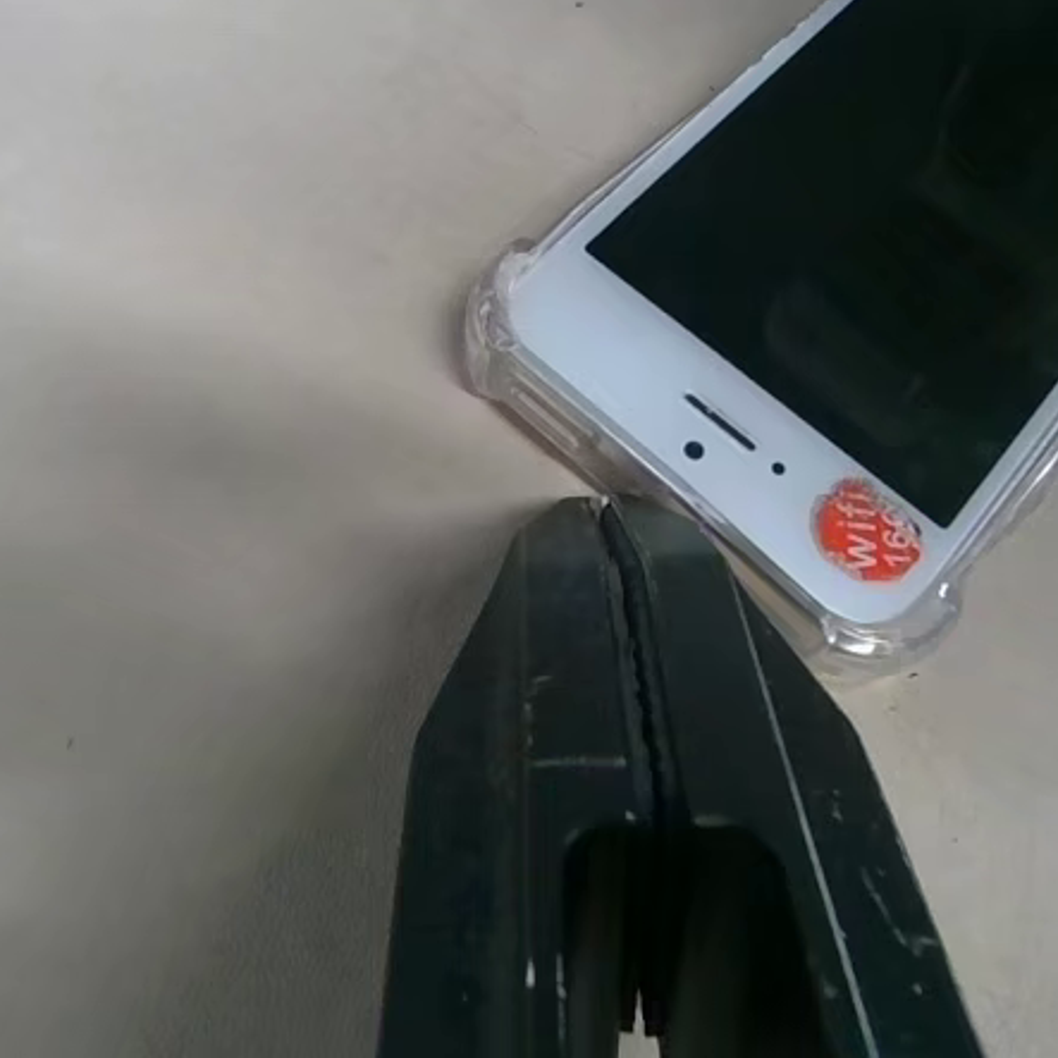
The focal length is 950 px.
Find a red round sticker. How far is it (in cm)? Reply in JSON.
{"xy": [865, 533], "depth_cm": 9.7}
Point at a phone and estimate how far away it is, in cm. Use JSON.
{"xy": [844, 311], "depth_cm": 10.8}
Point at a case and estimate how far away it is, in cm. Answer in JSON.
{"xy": [844, 650], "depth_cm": 9.3}
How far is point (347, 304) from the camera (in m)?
0.109
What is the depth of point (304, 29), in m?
0.125
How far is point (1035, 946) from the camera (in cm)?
8.9
